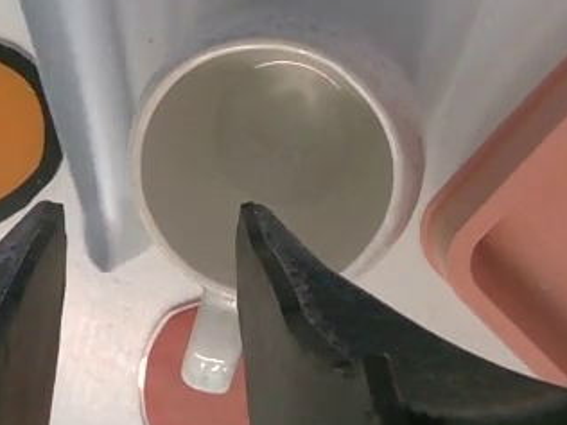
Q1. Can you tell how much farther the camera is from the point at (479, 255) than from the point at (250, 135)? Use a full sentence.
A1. The offset in depth of the point at (479, 255) relative to the point at (250, 135) is 4.7 cm.

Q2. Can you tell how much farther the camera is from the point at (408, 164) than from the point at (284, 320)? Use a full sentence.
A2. The offset in depth of the point at (408, 164) relative to the point at (284, 320) is 12.6 cm.

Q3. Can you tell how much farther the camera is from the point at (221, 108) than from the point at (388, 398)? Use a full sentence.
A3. The offset in depth of the point at (221, 108) relative to the point at (388, 398) is 17.0 cm.

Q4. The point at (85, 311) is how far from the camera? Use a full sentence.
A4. The distance from the camera to the point at (85, 311) is 33.1 cm.

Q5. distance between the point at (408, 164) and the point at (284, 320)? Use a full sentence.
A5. From the point at (408, 164) to the point at (284, 320) it is 13.3 cm.

